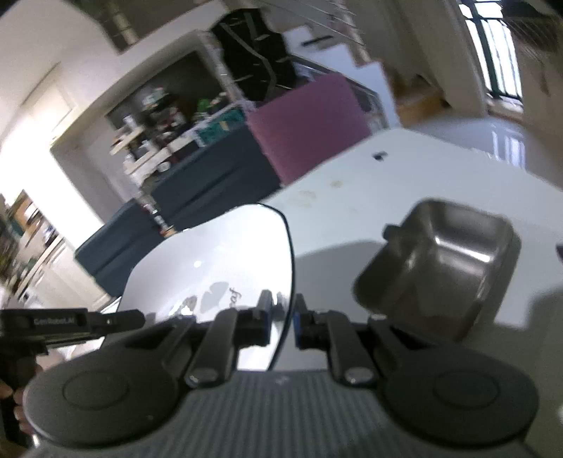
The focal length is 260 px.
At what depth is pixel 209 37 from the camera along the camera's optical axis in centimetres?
137.1

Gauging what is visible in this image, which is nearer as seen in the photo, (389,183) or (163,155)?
(389,183)

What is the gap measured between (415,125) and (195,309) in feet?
8.453

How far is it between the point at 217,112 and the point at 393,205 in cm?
179.8

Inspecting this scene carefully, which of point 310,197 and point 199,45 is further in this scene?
point 199,45

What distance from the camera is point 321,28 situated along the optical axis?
1520 millimetres

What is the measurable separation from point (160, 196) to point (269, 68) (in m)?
1.364

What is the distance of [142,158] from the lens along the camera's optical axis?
5.915ft

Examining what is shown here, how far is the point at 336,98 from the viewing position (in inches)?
66.23

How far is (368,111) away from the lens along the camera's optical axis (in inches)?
78.22

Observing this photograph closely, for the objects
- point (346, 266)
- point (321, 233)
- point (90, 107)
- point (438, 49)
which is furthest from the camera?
point (438, 49)

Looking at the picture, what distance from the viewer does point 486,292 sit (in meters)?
0.188

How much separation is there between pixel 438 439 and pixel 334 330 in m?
0.053

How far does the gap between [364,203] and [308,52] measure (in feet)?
6.058

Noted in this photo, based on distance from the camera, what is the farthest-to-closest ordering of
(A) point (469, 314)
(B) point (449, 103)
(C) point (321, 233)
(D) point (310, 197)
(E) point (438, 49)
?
(B) point (449, 103) > (E) point (438, 49) > (D) point (310, 197) > (C) point (321, 233) > (A) point (469, 314)

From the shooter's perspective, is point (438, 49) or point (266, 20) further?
point (438, 49)

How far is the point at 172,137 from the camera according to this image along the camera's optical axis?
5.948 ft

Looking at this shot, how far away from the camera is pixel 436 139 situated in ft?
1.290

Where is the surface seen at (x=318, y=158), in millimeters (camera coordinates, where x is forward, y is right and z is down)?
(1838, 250, -606)

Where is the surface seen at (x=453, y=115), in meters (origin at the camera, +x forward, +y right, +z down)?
(1.926, 1.630, -1.216)

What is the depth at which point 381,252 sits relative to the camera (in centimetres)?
25.6

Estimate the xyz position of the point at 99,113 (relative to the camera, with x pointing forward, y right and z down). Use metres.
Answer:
(1.633, -1.591, -1.102)

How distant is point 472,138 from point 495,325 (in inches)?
82.85
